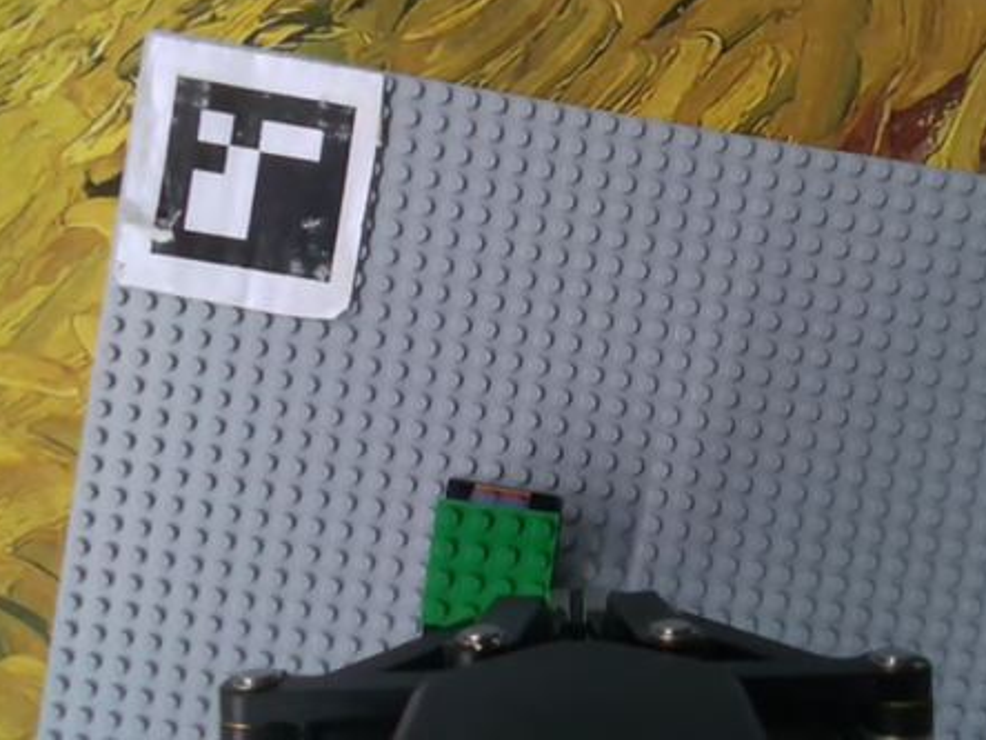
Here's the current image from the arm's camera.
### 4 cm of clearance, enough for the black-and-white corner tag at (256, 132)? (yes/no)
no

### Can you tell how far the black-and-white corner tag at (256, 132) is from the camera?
28.2 cm

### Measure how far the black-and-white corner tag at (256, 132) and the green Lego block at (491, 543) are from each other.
13.2 cm

